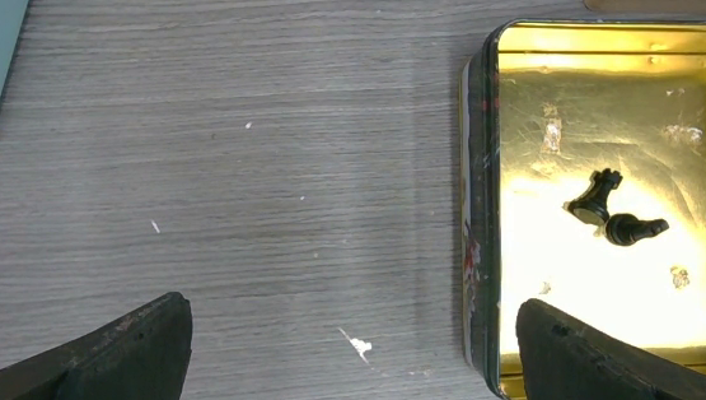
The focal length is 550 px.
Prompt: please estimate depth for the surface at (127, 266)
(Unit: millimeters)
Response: 277 millimeters.

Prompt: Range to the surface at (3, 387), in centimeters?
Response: 8.2 centimeters.

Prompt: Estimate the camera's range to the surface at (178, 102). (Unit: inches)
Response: 11.1 inches.

